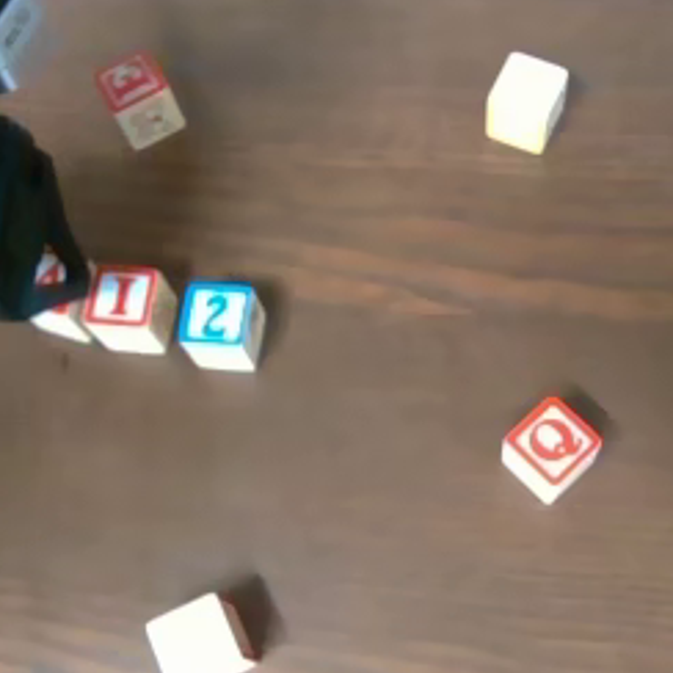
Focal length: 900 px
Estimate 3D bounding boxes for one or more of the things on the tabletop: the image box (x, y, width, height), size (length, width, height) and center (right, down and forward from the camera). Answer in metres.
1. white letter block: [502, 397, 99, 108]; [0.033, 0.031, 0.031]; [0.091, 0.051, 0.376] m
2. white letter block: [179, 281, 86, 91]; [0.034, 0.033, 0.031]; [-0.050, -0.002, 0.422] m
3. white letter block: [488, 52, 80, 102]; [0.034, 0.033, 0.033]; [0.094, -0.110, 0.446] m

